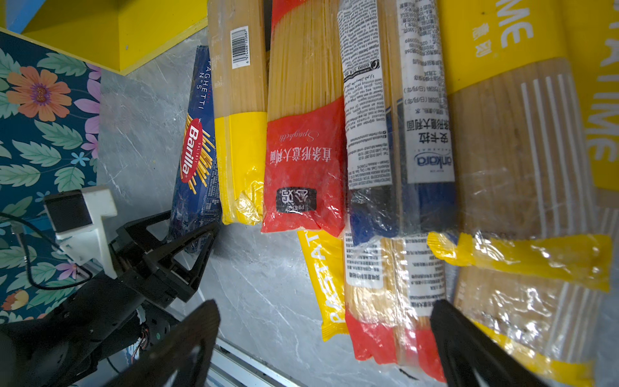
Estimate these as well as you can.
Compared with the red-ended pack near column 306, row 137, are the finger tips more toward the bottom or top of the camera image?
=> Bottom.
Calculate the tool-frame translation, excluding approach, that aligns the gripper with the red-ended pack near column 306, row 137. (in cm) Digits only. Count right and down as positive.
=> (-1.3, -3.7)
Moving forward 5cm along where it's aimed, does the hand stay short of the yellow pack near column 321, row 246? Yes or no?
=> Yes.
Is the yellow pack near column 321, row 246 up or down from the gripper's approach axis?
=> down
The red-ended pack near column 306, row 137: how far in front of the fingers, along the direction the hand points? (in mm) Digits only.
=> 130
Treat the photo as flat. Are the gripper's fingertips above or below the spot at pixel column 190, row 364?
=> Above.
